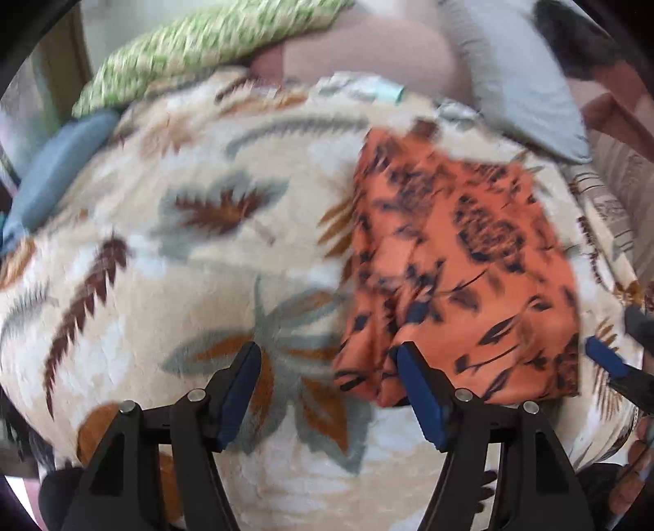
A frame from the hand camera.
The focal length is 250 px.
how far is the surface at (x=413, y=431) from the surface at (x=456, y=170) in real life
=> 24.0 centimetres
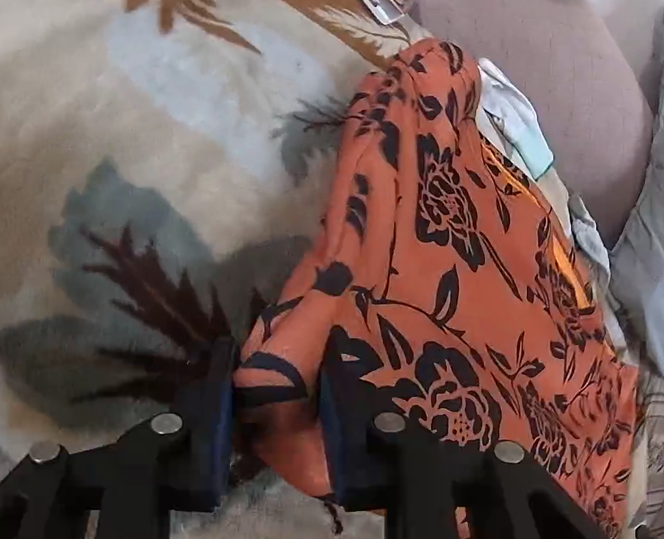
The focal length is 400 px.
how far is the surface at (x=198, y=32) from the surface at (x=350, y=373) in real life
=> 16.9 centimetres
